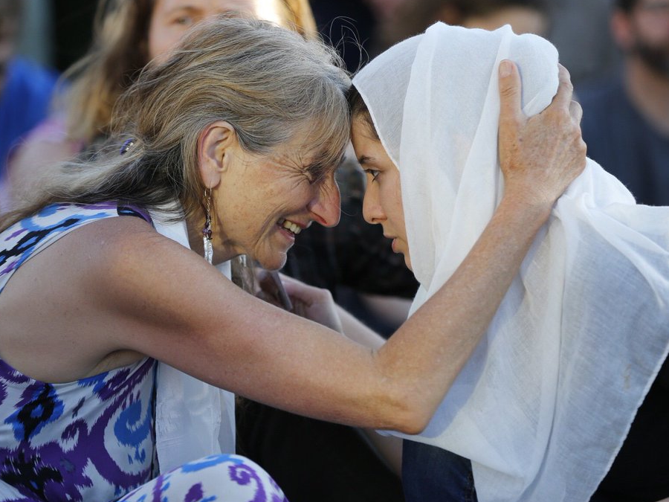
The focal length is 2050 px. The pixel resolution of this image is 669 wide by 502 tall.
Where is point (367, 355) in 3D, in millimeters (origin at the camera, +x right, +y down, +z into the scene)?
(59, 187, 3664)

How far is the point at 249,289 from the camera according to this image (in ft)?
16.2

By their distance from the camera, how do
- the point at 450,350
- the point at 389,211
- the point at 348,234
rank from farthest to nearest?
1. the point at 348,234
2. the point at 389,211
3. the point at 450,350

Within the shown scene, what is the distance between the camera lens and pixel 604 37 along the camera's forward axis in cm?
1191

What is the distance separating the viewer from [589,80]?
1161 cm

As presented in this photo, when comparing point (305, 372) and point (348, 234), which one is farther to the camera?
point (348, 234)

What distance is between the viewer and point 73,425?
12.8 ft

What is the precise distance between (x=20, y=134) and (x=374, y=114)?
17.1 feet

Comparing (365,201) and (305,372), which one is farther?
(365,201)

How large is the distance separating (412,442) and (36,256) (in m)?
1.04

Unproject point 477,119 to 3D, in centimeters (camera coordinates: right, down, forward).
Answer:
(27, -25, 394)

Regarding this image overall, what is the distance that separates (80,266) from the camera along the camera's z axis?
3708 mm

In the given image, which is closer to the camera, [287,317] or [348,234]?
[287,317]

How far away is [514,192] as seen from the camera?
12.4ft

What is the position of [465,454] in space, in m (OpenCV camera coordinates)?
(0.25, 0.39, 3.95)

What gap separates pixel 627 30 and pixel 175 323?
7.36 metres

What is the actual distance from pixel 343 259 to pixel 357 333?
0.93 m

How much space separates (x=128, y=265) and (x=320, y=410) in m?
0.43

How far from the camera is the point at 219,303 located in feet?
11.9

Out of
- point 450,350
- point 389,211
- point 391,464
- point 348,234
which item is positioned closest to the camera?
point 450,350

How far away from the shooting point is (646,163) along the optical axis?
10.3 meters

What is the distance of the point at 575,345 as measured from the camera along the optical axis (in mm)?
3742

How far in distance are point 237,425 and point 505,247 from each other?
5.43 ft
